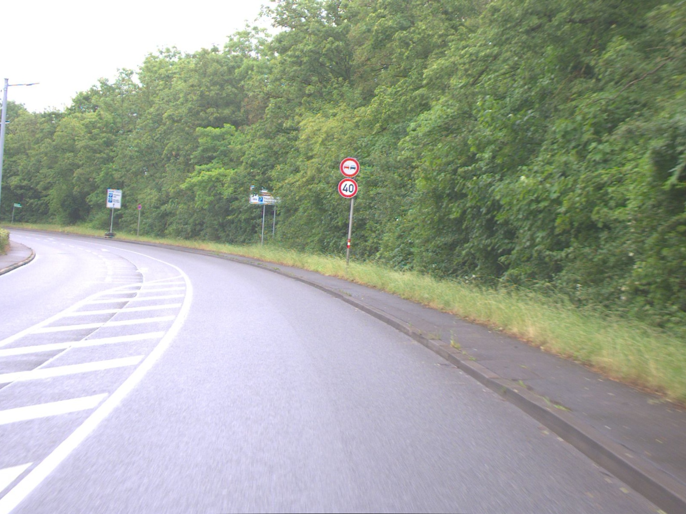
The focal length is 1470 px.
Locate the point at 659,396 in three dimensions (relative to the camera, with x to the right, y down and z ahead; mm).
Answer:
(2878, 1262, 13395)

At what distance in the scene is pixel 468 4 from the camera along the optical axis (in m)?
48.9

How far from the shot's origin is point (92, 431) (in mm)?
11131

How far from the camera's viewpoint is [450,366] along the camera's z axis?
56.3 ft

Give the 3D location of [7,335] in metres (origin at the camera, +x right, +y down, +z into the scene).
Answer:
(-4.75, 1.11, 20.78)

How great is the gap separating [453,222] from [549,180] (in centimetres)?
1454

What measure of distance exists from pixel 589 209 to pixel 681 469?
14792 millimetres

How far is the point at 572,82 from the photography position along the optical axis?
30.6m

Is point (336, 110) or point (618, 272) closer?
point (618, 272)

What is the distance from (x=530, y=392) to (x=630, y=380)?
1.69 m

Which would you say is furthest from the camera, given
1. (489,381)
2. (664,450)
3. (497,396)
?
(489,381)

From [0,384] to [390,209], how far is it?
1357 inches

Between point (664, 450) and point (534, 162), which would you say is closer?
point (664, 450)

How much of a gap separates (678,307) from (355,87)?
150 feet

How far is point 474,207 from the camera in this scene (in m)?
31.9

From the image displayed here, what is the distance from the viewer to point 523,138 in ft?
95.1

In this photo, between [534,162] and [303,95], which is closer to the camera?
[534,162]

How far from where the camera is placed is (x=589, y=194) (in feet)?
76.6

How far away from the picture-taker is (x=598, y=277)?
23.6m

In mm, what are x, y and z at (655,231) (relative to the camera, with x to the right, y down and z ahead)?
(4145, -336, 19521)

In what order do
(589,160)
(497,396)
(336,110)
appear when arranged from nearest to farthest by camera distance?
1. (497,396)
2. (589,160)
3. (336,110)

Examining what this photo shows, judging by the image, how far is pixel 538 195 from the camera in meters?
24.9

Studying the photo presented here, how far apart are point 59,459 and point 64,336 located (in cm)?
1114
